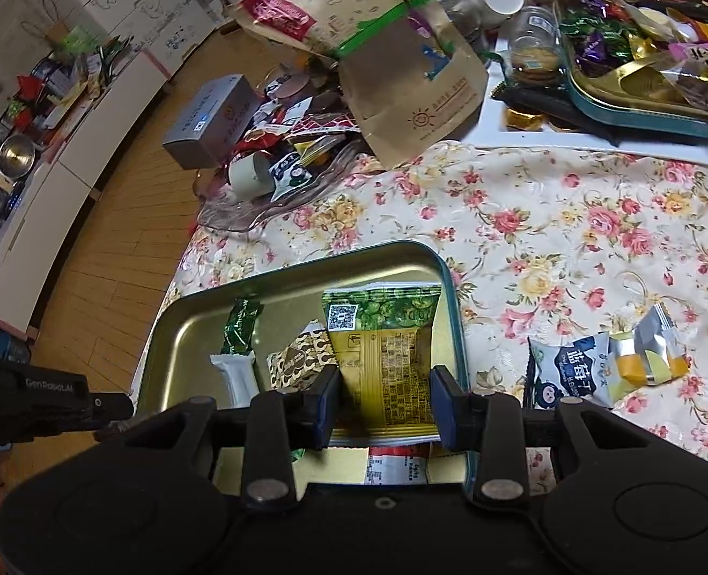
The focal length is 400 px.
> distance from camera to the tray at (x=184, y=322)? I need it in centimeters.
~41.6 cm
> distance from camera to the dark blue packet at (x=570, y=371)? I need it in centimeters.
~21.7 cm
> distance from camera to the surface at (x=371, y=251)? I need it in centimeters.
~31.9 cm
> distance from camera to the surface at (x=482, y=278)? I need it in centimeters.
~29.8 cm
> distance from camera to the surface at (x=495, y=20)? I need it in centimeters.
~36.3 cm
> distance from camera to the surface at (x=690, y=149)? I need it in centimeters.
~23.5 cm
